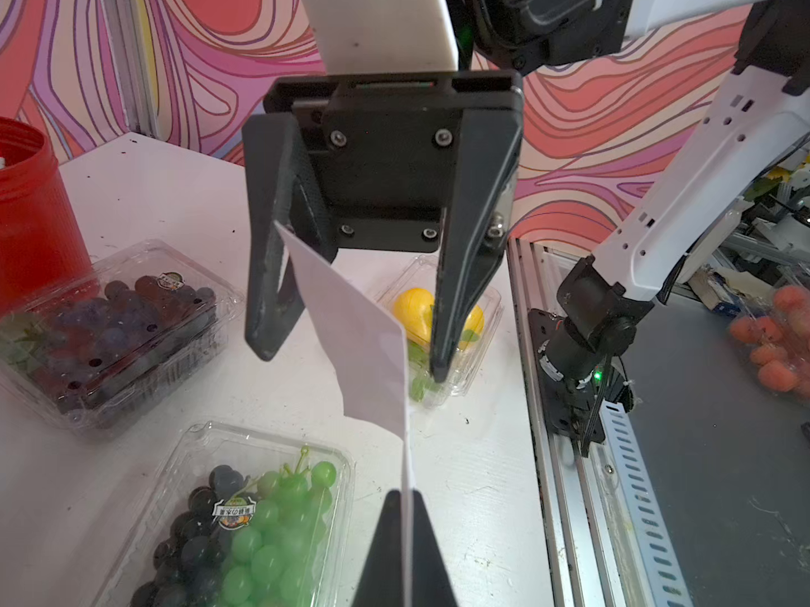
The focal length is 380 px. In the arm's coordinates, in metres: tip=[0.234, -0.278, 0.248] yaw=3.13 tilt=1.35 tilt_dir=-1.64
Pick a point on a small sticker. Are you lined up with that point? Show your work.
Small sticker: pixel (233, 513)
Where the gripper would land, going straight down: below the image
Gap right in the image ≈ -0.068 m
Gap up in the image ≈ 0.062 m
Image right, in the arm's axes = (cos(yaw), sin(yaw)) = (cos(3.13), sin(3.13)) = (-1.000, 0.012)
Image up, in the arm's axes = (-sin(yaw), cos(yaw)) = (-0.012, -1.000)
Move = gap right · image right + gap up · image up = -0.068 · (-1.000, 0.012) + 0.062 · (-0.012, -1.000) = (0.067, -0.063) m
Goal = tip + move = (0.234, -0.278) + (0.067, -0.063) = (0.301, -0.341) m
Length of the move = √(0.067² + (-0.063)²) = 0.092 m
Lined up (within 0.02 m)? 0.092 ≥ 0.02, so no
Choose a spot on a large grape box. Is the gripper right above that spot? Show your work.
Large grape box: pixel (103, 343)
Where the gripper would land, going straight down: below the image
Gap right in the image ≈ -0.202 m
Gap up in the image ≈ 0.167 m
Image right, in the arm's axes = (cos(yaw), sin(yaw)) = (cos(3.13), sin(3.13)) = (-1.000, 0.012)
Image up, in the arm's axes = (-sin(yaw), cos(yaw)) = (-0.012, -1.000)
Move = gap right · image right + gap up · image up = -0.202 · (-1.000, 0.012) + 0.167 · (-0.012, -1.000) = (0.200, -0.169) m
Goal = tip + move = (0.234, -0.278) + (0.200, -0.169) = (0.434, -0.447) m
Length of the move = √(0.200² + (-0.169)²) = 0.262 m
Lined up (within 0.02 m)? 0.262 ≥ 0.02, so no
